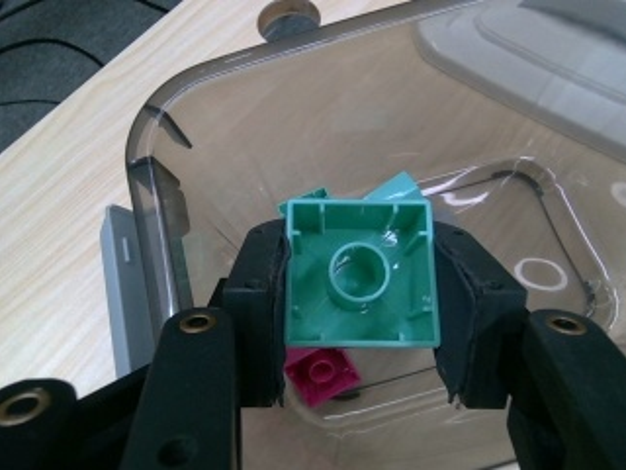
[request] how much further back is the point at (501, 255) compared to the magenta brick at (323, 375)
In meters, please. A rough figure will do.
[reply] 0.03
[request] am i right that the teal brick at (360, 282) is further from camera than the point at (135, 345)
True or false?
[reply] False
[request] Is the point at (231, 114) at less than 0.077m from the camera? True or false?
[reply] False
